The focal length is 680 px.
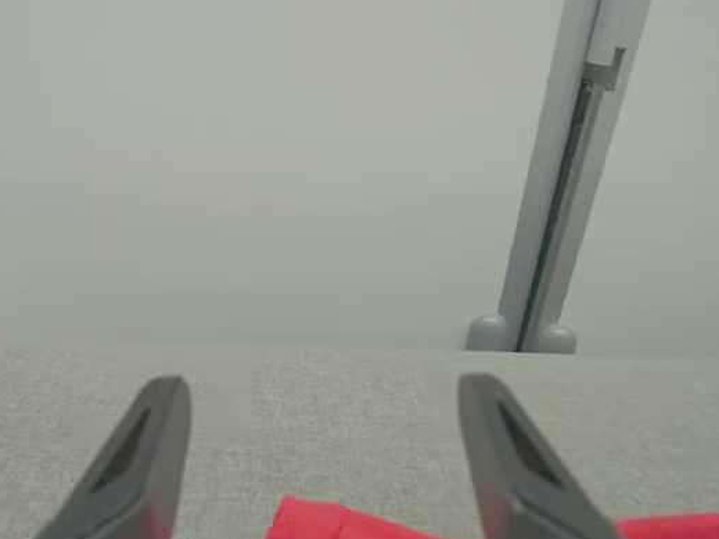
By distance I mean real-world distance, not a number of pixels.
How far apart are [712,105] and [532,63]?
165 mm

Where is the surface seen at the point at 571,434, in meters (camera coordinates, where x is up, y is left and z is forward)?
(-0.076, -0.098, 0.310)

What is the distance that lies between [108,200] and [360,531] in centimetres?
54.5

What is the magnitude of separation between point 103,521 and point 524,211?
63.5 cm

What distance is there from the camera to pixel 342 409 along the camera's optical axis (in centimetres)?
31.6

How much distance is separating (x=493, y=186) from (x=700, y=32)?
210mm

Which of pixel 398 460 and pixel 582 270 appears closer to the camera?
pixel 398 460

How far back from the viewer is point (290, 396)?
12.86 inches

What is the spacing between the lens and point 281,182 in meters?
0.647

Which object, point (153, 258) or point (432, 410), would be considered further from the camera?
point (153, 258)

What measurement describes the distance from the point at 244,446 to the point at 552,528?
222 mm

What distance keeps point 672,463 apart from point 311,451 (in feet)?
0.514

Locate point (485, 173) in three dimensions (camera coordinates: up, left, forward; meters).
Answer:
(0.088, -0.118, 0.655)

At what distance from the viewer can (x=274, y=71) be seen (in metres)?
0.608

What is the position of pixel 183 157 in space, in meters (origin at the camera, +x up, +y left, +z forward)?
(0.102, 0.161, 0.632)

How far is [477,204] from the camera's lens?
0.667 metres

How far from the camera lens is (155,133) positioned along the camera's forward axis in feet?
2.044

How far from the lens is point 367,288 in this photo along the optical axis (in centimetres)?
69.7

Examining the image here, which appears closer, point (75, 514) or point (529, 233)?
point (75, 514)

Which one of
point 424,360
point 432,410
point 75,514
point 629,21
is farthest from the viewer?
point 629,21

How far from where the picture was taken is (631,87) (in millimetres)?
616

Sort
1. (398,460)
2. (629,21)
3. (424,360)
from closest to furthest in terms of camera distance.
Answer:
(398,460)
(424,360)
(629,21)

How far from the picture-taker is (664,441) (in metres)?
0.308
